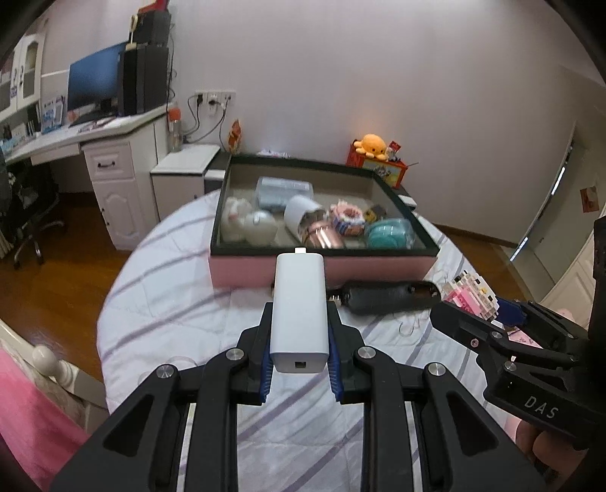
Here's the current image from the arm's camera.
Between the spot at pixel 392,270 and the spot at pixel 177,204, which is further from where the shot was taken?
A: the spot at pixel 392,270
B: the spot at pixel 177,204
B
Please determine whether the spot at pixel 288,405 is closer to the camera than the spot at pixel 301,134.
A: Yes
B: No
A
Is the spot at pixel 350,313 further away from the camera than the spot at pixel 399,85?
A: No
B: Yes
A
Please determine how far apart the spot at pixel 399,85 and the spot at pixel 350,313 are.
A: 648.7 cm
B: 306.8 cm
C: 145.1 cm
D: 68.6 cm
C
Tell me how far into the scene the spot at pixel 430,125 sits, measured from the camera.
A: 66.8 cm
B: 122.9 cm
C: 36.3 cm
B
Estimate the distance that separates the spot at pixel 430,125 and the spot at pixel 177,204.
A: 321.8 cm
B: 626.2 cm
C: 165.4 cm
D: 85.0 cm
C
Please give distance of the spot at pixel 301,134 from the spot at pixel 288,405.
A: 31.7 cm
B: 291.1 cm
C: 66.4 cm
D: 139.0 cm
D
